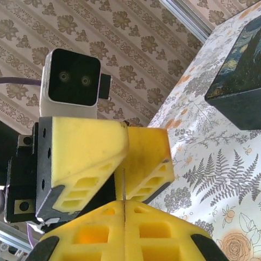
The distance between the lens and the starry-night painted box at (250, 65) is 11.3 inches.
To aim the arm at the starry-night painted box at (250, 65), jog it 7.0 inches right and 1.2 inches up.
